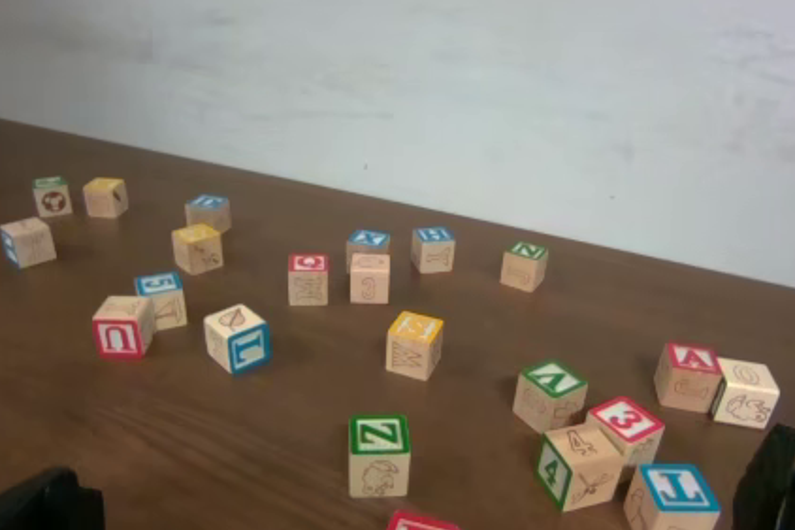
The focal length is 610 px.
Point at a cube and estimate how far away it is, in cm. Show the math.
Location: (671, 508)
Opposite edges: (626, 509), (718, 509)
Apparent size = 718 - 626 = 92 px
Physical size ~ 4.2 cm
Depth = focal length * physical size / apparent size = 610 * 4.2 / 92 = 27.8 cm
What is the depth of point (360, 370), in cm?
41.6
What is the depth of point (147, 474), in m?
0.33
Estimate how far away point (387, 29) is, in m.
0.61
